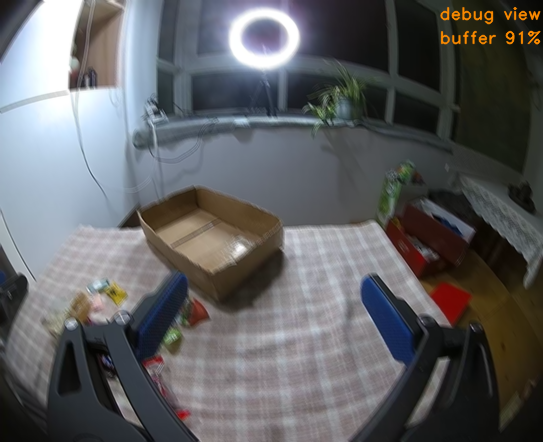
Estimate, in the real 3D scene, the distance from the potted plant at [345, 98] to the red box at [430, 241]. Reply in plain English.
It's about 61.9 centimeters.

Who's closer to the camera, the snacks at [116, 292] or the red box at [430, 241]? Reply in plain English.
The snacks is the nearer one.

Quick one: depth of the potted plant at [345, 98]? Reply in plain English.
It's 64.0 centimeters away.

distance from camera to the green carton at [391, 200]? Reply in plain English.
About 81.5 centimeters.

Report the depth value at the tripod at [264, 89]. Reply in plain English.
About 72.6 centimeters from the camera.

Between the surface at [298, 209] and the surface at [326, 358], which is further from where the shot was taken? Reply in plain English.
The surface at [298, 209] is farther.

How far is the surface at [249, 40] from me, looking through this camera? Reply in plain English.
Somewhere near 59.8 centimeters.

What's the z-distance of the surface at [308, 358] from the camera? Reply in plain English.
About 20.2 centimeters from the camera.

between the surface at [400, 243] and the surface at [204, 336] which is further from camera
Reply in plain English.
The surface at [400, 243].

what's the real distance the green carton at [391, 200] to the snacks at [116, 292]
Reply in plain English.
It comes to 97.7 centimeters.

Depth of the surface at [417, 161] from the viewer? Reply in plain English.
Estimated at 80.4 centimeters.

